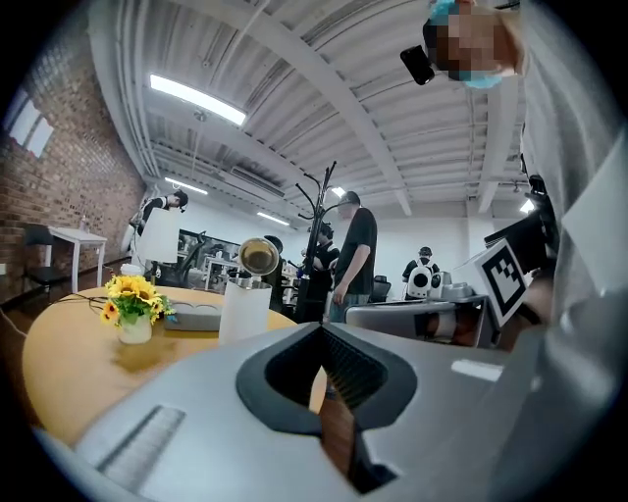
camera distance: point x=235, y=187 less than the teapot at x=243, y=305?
No.
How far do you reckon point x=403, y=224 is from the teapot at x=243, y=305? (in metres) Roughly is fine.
About 3.8 m.
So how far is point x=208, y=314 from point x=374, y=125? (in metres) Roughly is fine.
About 2.4 m.
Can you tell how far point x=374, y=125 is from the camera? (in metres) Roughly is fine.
About 1.5 m.
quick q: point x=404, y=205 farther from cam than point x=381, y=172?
Yes.
